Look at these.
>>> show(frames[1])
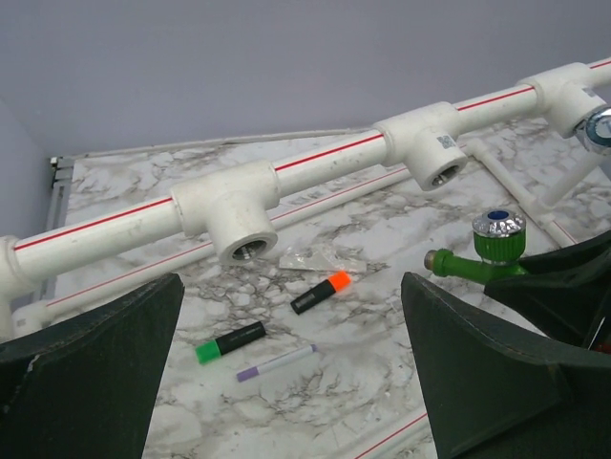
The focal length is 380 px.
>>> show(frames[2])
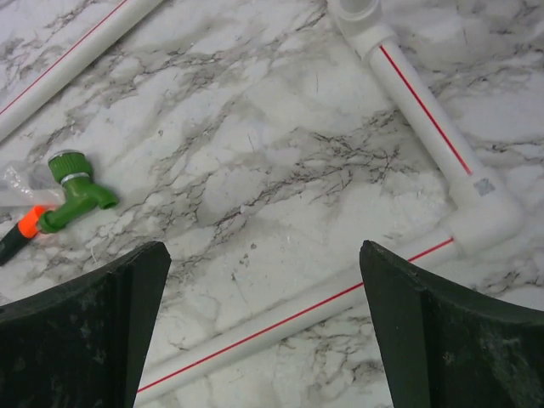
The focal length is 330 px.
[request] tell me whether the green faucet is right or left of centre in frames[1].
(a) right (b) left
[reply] (a) right
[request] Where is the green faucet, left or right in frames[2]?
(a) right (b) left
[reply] (b) left
